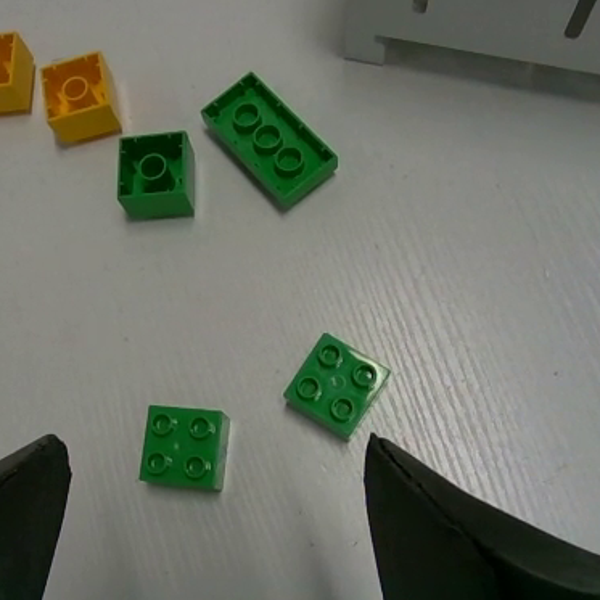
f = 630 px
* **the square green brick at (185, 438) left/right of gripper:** left
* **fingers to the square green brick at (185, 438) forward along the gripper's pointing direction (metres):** 0.06
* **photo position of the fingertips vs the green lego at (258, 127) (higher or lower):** lower
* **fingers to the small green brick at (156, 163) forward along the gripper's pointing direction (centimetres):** 18
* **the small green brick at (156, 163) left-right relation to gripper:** left
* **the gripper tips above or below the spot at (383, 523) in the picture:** above
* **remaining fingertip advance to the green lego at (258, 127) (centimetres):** 20
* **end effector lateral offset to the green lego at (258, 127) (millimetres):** right by 13
